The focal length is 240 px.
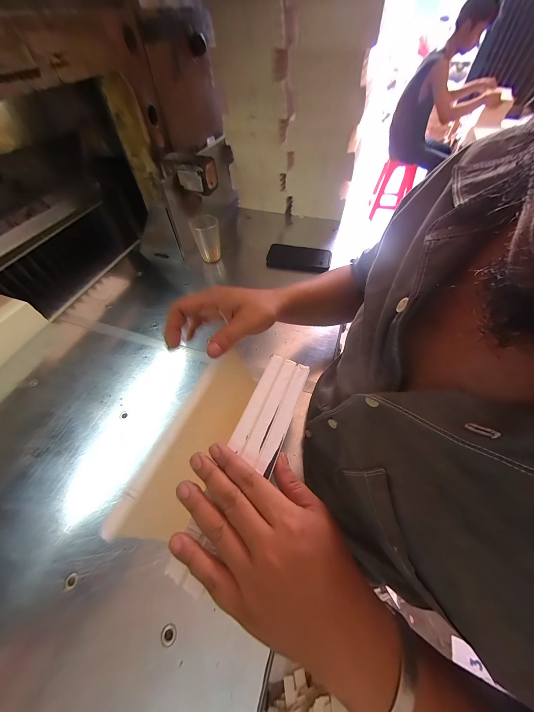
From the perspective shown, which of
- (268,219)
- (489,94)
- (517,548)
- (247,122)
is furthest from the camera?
(489,94)

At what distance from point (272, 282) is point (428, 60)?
66.98 inches

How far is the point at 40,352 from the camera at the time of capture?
18.91 inches

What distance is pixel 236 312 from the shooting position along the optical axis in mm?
285

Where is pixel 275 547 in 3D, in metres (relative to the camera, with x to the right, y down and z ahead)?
(0.006, 0.135, 0.169)

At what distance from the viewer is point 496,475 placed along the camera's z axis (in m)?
0.122

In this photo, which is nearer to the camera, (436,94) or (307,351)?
(307,351)

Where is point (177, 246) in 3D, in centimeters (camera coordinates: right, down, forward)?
(-22.8, -27.7, 60.6)

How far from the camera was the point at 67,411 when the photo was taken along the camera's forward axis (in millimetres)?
403

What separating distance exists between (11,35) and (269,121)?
0.496 meters

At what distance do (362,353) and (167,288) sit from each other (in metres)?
0.573

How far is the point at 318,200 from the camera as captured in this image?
684 millimetres

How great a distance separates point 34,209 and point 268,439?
57.7 centimetres

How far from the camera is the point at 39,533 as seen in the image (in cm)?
31.2

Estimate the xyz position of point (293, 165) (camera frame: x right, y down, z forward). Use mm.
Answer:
(72, -510, 642)

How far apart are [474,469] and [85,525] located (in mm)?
431

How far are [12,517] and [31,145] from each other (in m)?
0.558

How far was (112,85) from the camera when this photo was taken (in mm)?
406

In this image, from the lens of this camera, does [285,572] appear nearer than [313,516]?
Yes

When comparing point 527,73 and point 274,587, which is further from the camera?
point 527,73

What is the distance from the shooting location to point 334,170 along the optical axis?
2.031 ft

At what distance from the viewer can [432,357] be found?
178mm

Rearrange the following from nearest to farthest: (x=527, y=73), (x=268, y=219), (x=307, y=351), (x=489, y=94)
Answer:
1. (x=307, y=351)
2. (x=268, y=219)
3. (x=489, y=94)
4. (x=527, y=73)
